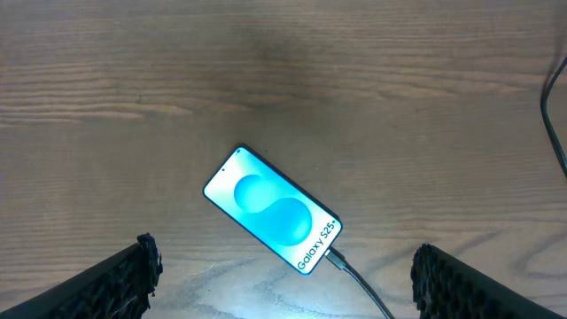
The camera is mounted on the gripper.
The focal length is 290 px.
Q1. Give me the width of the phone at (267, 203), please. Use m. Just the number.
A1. 0.08

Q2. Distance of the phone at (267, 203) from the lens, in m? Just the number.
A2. 0.33

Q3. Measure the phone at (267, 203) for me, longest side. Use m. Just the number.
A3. 0.16

